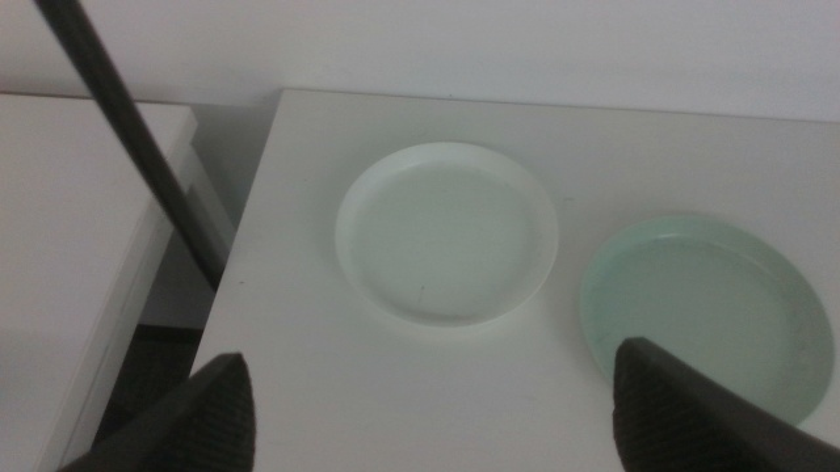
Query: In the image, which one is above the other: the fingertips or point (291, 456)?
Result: the fingertips
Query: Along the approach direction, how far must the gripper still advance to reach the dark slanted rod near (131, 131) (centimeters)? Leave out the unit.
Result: 26.9
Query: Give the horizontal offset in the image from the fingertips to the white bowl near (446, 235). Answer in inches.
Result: right: 0.8
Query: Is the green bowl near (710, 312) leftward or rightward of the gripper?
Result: right
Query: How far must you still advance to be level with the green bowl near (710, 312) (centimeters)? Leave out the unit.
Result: 33.1
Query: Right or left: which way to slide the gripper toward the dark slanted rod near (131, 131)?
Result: left
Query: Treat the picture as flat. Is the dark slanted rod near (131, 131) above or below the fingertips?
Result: above
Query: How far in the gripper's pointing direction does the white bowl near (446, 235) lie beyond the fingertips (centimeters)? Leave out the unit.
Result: 39.2
